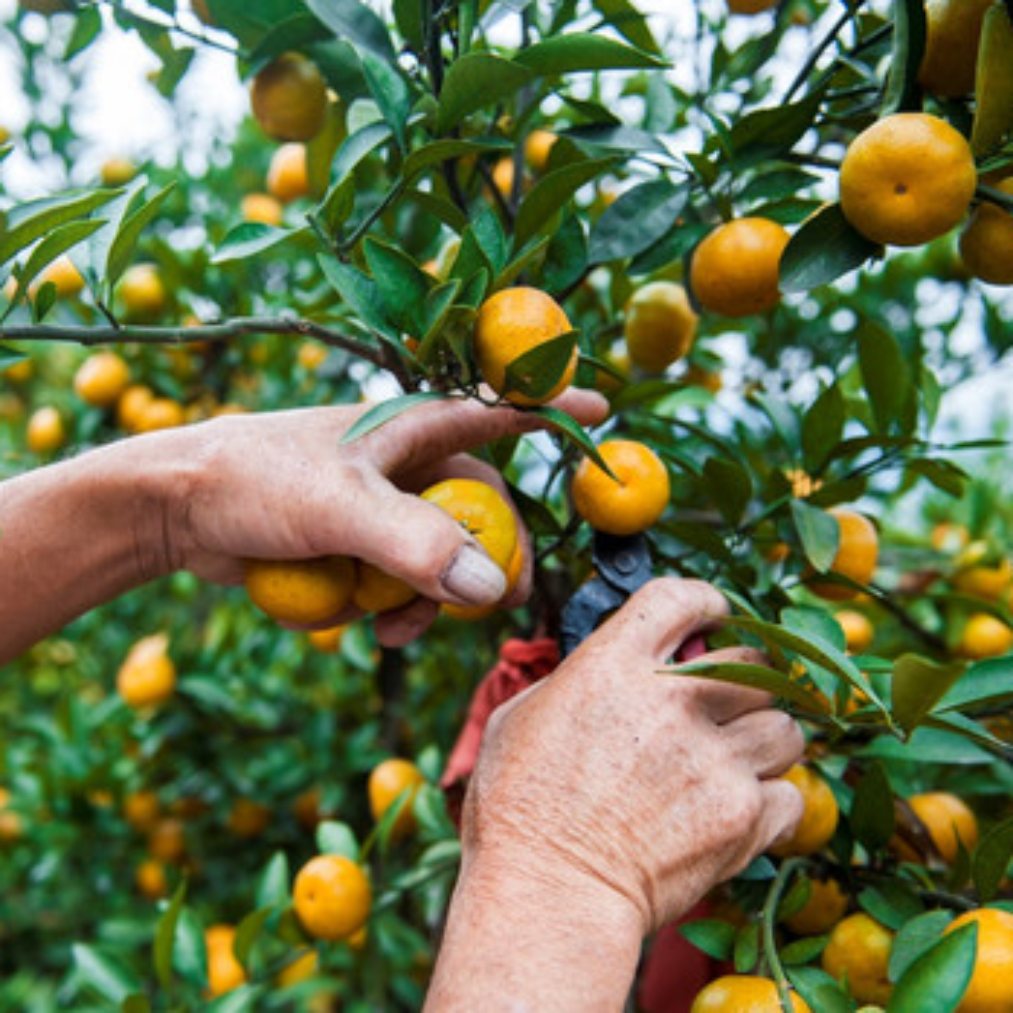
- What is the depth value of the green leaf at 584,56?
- 52.4 centimetres or so.
